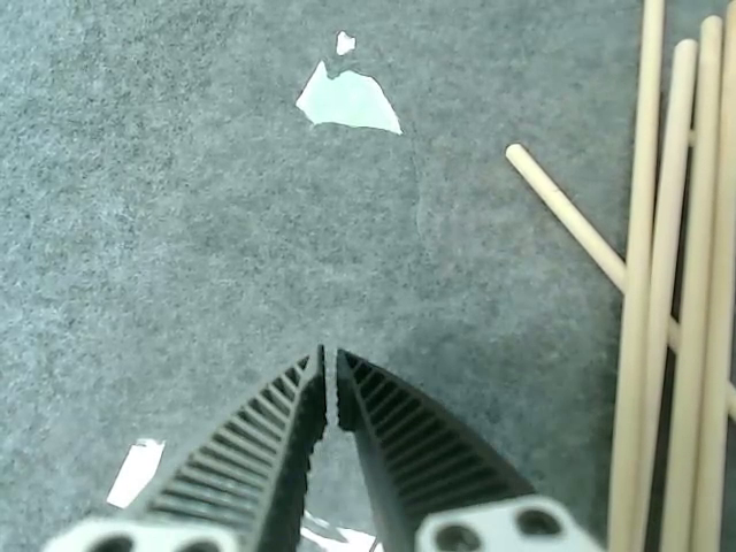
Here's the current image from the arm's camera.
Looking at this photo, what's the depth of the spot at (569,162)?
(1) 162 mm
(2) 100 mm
(1) 162 mm
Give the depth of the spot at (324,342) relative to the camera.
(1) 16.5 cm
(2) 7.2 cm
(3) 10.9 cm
(1) 16.5 cm
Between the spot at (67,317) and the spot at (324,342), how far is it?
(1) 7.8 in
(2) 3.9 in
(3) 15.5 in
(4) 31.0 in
(2) 3.9 in
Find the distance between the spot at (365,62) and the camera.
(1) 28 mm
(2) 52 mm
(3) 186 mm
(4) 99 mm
(3) 186 mm
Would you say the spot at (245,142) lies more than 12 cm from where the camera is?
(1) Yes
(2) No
(1) Yes
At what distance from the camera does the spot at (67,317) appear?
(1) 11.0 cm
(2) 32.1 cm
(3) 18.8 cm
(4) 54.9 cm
(3) 18.8 cm
